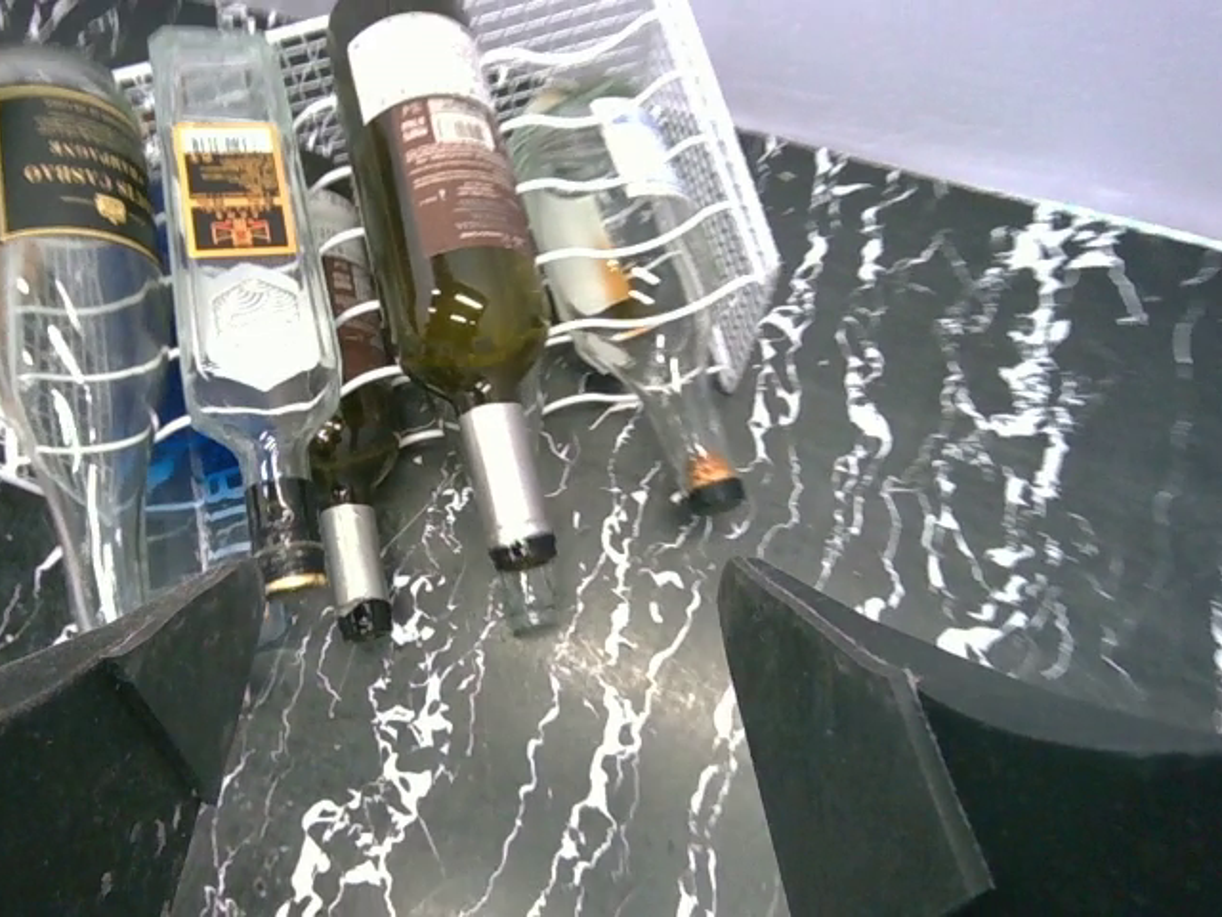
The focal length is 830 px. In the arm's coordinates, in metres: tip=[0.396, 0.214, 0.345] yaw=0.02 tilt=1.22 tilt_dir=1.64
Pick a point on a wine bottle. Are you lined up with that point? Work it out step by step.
Wine bottle: at (434, 176)
Going straight down, the gripper lands at: (558, 697)
Error right in the image ≈ -0.039 m
Error up in the image ≈ 0.204 m
Image right, in the arm's axes = (cos(yaw), sin(yaw)) = (cos(0.02), sin(0.02)) = (1.000, 0.020)
Image up, in the arm's axes = (-sin(yaw), cos(yaw)) = (-0.020, 1.000)
Move = error right * image right + error up * image up = -0.039 * (1.000, 0.020) + 0.204 * (-0.020, 1.000) = (-0.043, 0.203) m
Target = tip + move = (0.396, 0.214) + (-0.043, 0.203) = (0.353, 0.417) m
Length of the move = sqrt((-0.043)^2 + 0.203^2) = 0.208 m
Lined up (within 0.02 m)? 0.208 >= 0.02, so no
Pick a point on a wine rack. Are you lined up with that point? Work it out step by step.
Wine rack: at (602, 42)
Going straight down, the gripper lands at: (558, 697)
Error right in the image ≈ 0.040 m
Error up in the image ≈ 0.333 m
Image right, in the arm's axes = (cos(yaw), sin(yaw)) = (cos(0.02), sin(0.02)) = (1.000, 0.020)
Image up, in the arm's axes = (-sin(yaw), cos(yaw)) = (-0.020, 1.000)
Move = error right * image right + error up * image up = 0.040 * (1.000, 0.020) + 0.333 * (-0.020, 1.000) = (0.033, 0.334) m
Target = tip + move = (0.396, 0.214) + (0.033, 0.334) = (0.429, 0.548) m
Length of the move = sqrt(0.033^2 + 0.334^2) = 0.336 m
Lined up (within 0.02 m)? 0.336 >= 0.02, so no
